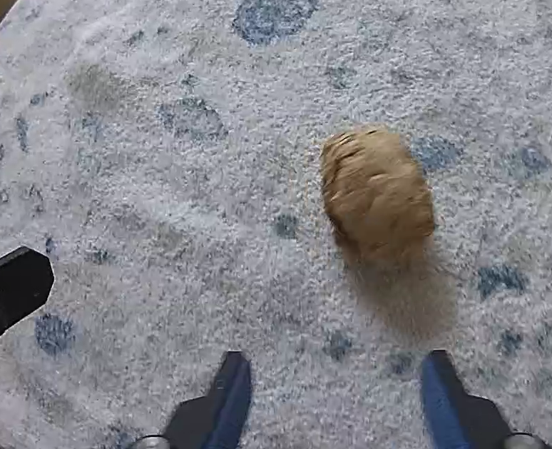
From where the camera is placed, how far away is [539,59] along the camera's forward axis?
0.456 feet

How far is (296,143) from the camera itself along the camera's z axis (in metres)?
0.148

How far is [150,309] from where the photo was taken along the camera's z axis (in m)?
0.137

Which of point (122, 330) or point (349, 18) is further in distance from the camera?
point (349, 18)

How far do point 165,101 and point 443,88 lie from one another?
0.106 metres

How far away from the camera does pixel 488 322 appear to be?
0.113m

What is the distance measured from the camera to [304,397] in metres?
0.117

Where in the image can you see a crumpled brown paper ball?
[377,204]

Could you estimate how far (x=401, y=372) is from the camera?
0.114m

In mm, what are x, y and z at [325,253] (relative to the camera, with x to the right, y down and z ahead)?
(15, 9, 131)

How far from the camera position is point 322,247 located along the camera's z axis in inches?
5.21

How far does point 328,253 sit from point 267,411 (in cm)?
5.0

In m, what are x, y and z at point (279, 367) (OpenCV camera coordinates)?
(0.001, 0.041, 0.122)

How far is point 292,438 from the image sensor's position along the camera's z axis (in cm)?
11.4

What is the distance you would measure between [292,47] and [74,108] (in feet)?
0.327

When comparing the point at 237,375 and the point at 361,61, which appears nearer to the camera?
the point at 237,375

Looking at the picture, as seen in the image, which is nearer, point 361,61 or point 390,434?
point 390,434

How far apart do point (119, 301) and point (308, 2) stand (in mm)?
140
